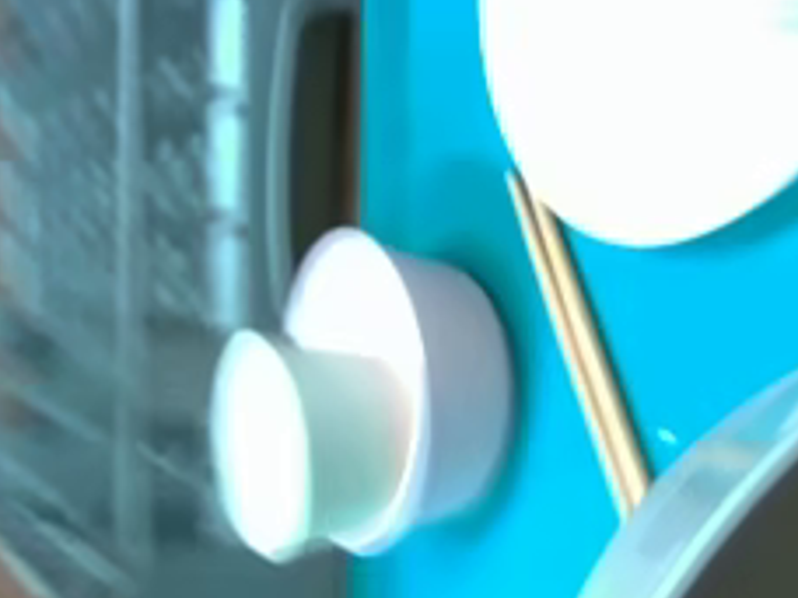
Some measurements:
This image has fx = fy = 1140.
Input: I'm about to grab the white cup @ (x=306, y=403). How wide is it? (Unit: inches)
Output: Approximately 2.6 inches
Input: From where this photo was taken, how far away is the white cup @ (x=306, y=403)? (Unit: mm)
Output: Approximately 376 millimeters
